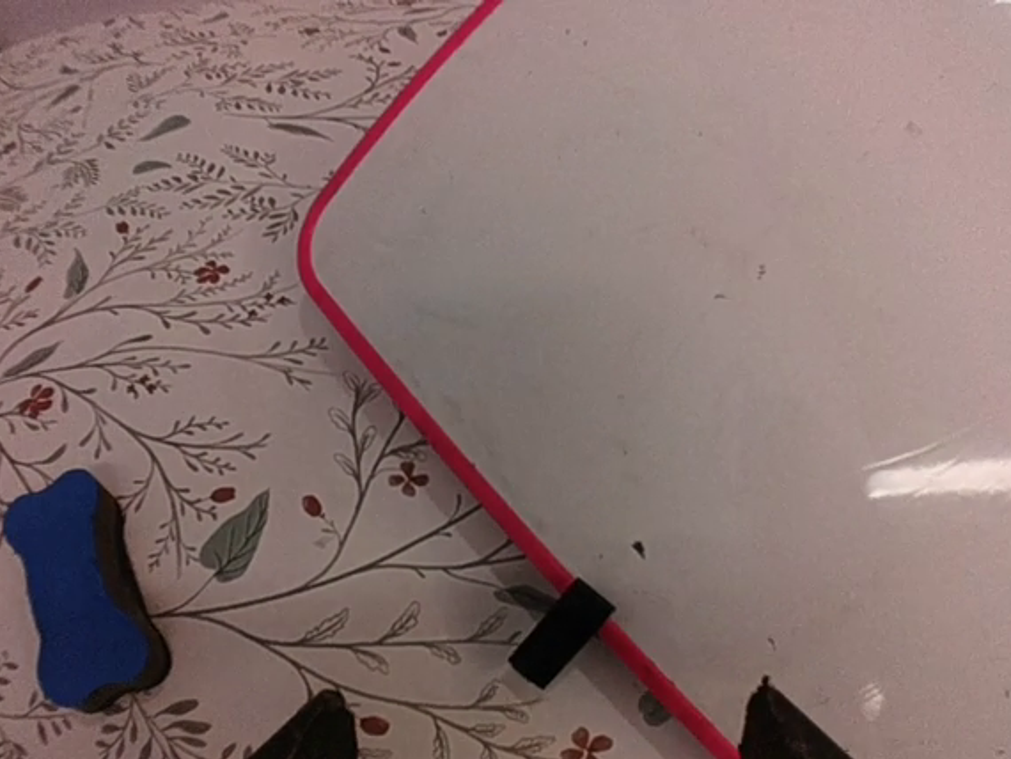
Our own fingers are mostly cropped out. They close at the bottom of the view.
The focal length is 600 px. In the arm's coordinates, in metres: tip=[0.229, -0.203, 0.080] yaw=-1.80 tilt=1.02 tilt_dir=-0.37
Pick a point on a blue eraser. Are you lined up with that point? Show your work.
Blue eraser: pixel (105, 651)
Spot straight below the gripper: (490, 736)
Error right in the picture ≈ -0.111 m
Error up in the picture ≈ 0.007 m
Picture right, in the arm's axes = (cos(yaw), sin(yaw)) = (cos(-1.80), sin(-1.80)) = (-0.227, -0.974)
Picture up, in the arm's axes = (-sin(yaw), cos(yaw)) = (0.974, -0.227)
Move = error right × picture right + error up × picture up = -0.111 × (-0.227, -0.974) + 0.007 × (0.974, -0.227) = (0.032, 0.107) m
Goal = tip + move = (0.229, -0.203) + (0.032, 0.107) = (0.261, -0.096) m
Distance to move = √(0.032² + 0.107²) = 0.112 m
Lined up (within 0.02 m)? 0.112 ≥ 0.02, so no
